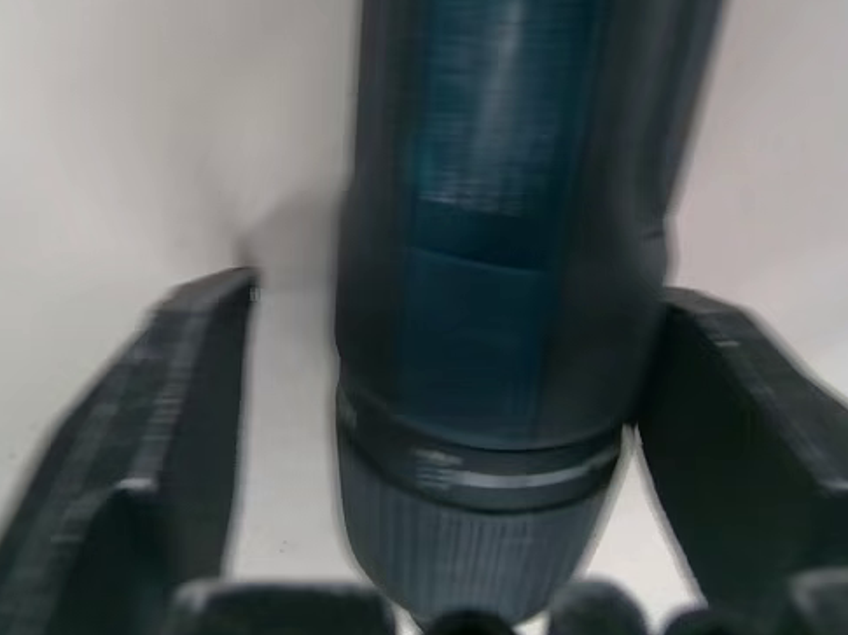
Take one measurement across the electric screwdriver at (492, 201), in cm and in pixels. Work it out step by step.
Actual span ≈ 3.2 cm
Opposite edges: (348, 190), (667, 215)
Span in pixels = sqrt((667 - 348)^2 + (215 - 190)^2) = 320 px
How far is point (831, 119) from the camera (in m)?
0.08
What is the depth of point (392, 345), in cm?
7.3
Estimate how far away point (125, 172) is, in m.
0.09
